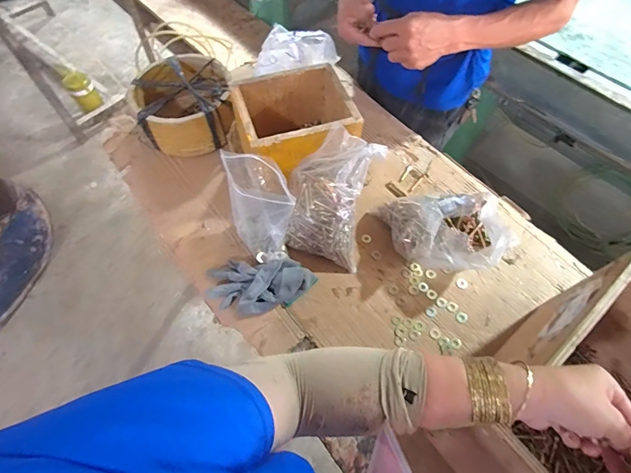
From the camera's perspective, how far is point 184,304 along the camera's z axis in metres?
1.50

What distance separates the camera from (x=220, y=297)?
641 mm

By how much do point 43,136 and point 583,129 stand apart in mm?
2575

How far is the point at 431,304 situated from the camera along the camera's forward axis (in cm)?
66.4

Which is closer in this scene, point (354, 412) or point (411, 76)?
point (354, 412)

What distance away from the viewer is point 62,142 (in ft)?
6.33

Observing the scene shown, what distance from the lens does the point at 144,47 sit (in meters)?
1.90

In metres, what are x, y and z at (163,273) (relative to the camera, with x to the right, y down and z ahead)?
(-0.642, 0.153, 1.539)

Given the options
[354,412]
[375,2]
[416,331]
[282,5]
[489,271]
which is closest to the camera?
[354,412]

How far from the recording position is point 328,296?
26.32 inches

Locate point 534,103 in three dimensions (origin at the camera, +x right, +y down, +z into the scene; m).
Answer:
(0.836, -0.510, 1.368)

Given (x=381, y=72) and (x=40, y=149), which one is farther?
(x=40, y=149)

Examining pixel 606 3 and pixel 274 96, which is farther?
pixel 606 3

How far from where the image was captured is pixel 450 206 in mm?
703

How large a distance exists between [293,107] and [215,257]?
0.36 meters

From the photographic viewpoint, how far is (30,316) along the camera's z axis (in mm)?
1484

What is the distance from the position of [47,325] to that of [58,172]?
830mm

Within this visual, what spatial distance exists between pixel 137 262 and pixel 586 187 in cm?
211.6

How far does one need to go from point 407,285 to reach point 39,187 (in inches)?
77.13

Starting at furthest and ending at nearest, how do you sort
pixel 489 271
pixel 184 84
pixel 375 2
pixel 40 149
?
1. pixel 40 149
2. pixel 375 2
3. pixel 184 84
4. pixel 489 271

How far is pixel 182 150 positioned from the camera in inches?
31.78

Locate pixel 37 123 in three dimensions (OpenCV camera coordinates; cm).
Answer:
(-156.7, -64.0, 201.6)

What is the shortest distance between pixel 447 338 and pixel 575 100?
114.4 cm
